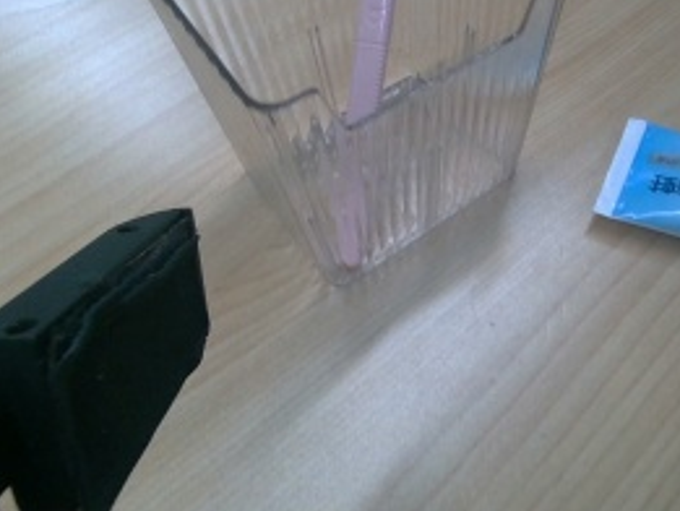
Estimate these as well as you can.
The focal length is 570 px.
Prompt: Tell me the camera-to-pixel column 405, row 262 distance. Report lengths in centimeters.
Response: Maybe 23.2 centimetres.

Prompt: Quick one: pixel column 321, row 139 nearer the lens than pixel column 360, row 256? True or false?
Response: true

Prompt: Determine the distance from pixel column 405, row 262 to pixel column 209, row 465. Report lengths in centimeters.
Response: ~10.3 centimetres

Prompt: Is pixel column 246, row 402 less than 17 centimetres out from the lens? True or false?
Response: false

